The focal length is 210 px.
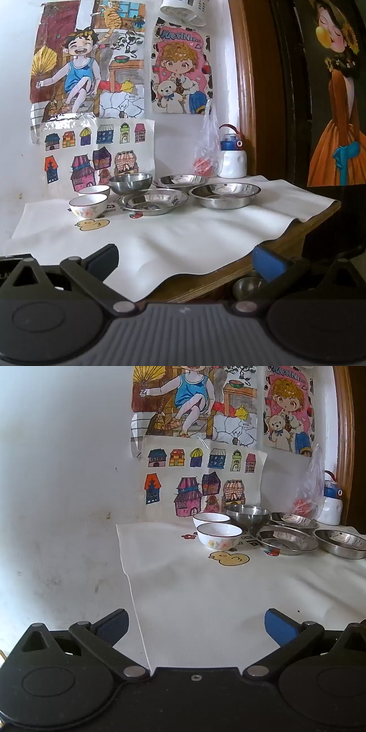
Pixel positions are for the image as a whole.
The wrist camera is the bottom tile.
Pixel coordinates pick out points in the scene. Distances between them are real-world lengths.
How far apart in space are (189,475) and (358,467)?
2.207 feet

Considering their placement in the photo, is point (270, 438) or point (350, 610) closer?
point (350, 610)

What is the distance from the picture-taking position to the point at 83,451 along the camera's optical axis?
44.7 centimetres

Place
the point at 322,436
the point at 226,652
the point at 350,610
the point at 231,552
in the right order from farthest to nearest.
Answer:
the point at 322,436 > the point at 231,552 > the point at 350,610 > the point at 226,652

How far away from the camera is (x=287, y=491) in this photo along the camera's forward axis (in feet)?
2.203

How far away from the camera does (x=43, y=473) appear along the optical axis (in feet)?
1.415

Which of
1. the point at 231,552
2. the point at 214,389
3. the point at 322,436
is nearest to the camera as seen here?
the point at 231,552

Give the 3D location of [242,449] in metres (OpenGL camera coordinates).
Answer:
(0.173, 0.304, -0.567)

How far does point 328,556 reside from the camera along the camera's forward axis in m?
0.381

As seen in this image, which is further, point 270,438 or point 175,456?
point 270,438

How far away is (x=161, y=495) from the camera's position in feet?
1.821

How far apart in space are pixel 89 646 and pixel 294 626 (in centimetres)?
9.6

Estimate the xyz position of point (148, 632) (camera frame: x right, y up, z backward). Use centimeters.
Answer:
(-3.7, -8.7, -20.7)

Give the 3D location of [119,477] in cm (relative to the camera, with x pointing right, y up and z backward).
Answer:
(-16.4, 18.5, -50.3)

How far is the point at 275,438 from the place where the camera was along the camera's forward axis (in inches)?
22.90

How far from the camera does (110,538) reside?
0.553m

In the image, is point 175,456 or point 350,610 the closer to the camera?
point 350,610

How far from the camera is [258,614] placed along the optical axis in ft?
0.751

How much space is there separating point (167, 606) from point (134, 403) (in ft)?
1.605

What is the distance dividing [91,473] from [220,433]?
36.7 centimetres

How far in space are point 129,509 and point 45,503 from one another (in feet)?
0.775

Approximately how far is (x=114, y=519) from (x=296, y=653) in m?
0.540

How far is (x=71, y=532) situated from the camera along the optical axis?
512mm
